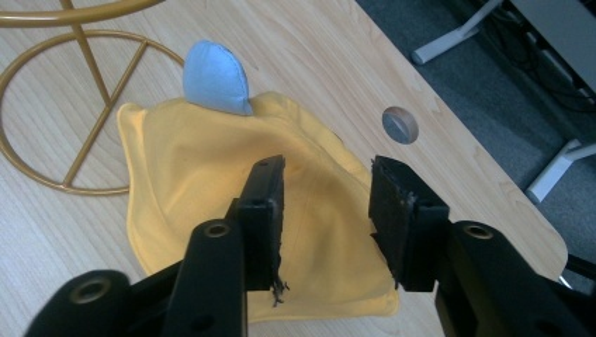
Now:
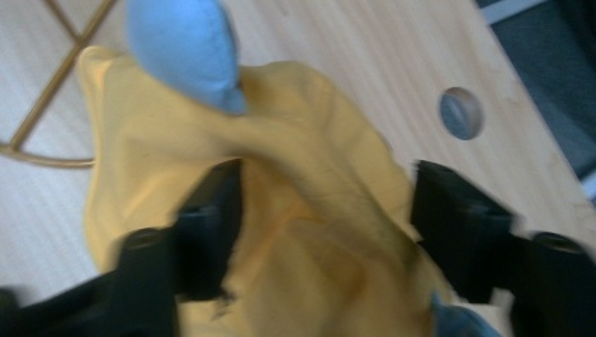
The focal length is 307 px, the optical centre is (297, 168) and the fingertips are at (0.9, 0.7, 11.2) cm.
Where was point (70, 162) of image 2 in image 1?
[109, 190]
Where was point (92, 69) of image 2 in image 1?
[130, 117]
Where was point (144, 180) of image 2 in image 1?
[181, 180]
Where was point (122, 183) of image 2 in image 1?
[167, 182]
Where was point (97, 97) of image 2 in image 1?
[137, 135]
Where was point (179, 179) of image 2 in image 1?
[205, 177]
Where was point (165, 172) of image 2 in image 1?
[195, 172]
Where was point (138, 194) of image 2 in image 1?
[176, 192]
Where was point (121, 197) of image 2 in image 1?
[165, 194]
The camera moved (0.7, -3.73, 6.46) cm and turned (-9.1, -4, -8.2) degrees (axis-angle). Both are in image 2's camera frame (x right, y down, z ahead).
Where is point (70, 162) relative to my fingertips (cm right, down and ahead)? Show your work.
Same point in image 1: (109, 190)
Lens distortion: small
With the camera's turn undone = (109, 190) rotated by (9.1, 4, 8.2) degrees = (138, 117)
Shift in x = 138 - 70 = 68 px
Pixels from centre = 138 - 297 = -159 px
Depth = (focal length * move right - pixels from centre * move ahead) / shift = (307 * 0.7 - (-159) * 6.46) / 68 = (214.9 - (-1027.14)) / 68 = 1242.04 / 68 = 18.3 cm
Right of the camera ~ -13.7 cm
Down from the camera ~ -0.4 cm
Offset = (right, down, depth) - fingertips = (-13.7, -0.4, 18.3) - (0.9, 0.7, 11.2) = (-14.6, -1.1, 7.1) cm
Would the fingertips close on that exact spot? no
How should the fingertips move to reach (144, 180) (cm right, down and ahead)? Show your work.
Same point in image 1: (181, 180)
Lens distortion: small
With the camera's turn undone = (181, 180) rotated by (9.1, 4, 8.2) degrees = (207, 116)
Shift in y = 116 - 180 = -64 px
Pixels from centre = 116 - 168 = -52 px
Depth = (focal length * move down - pixels from centre * move ahead) / shift = (307 * (-3.73) - (-52) * 6.46) / (-64) = (-1145.11 - (-335.92)) / (-64) = -809.19 / (-64) = 12.6 cm
Right of the camera = (x - centre x) * depth / focal length = (144 - 297) * 12.6 / 307 = -6.3 cm
Down from the camera = (y - centre y) * depth / focal length = (180 - 168) * 12.6 / 307 = 0.5 cm
Offset = (right, down, depth) - fingertips = (-6.3, 0.5, 12.6) - (0.9, 0.7, 11.2) = (-7.2, -0.2, 1.4) cm
Would the fingertips close on that exact spot? no
